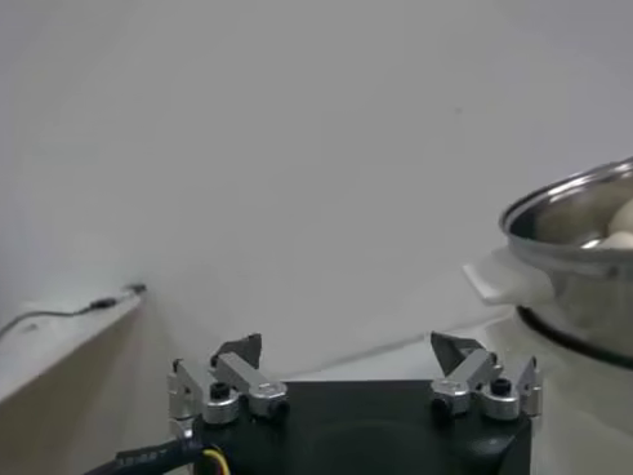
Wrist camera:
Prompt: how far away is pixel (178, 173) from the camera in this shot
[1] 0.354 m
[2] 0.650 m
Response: [2]

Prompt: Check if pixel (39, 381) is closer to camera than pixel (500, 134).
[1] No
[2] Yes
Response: [1]

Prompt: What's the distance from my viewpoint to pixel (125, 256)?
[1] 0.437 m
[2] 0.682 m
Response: [2]

